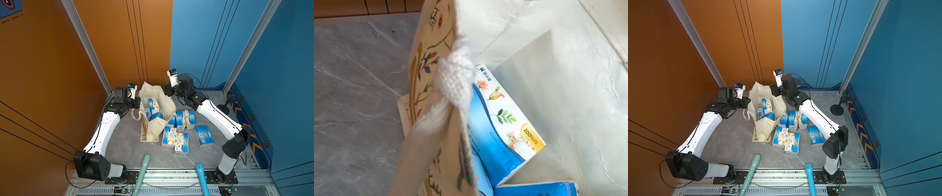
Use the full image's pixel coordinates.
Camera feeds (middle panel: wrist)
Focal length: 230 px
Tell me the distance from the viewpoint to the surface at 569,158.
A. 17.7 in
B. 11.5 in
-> B. 11.5 in
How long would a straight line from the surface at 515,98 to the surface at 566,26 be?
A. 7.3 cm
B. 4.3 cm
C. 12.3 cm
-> C. 12.3 cm
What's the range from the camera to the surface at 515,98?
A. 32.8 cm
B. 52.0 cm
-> A. 32.8 cm
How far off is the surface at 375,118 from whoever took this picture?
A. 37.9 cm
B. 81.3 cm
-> A. 37.9 cm
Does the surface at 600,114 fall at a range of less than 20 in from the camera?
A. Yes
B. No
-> A. Yes
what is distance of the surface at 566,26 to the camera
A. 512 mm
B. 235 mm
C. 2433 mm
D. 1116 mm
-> B. 235 mm
